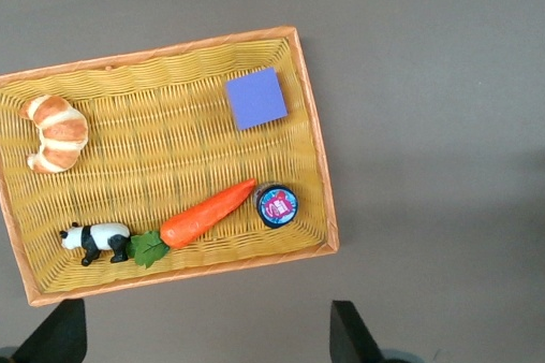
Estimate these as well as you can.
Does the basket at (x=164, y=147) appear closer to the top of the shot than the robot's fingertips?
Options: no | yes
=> yes
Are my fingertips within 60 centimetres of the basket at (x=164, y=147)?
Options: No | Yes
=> Yes
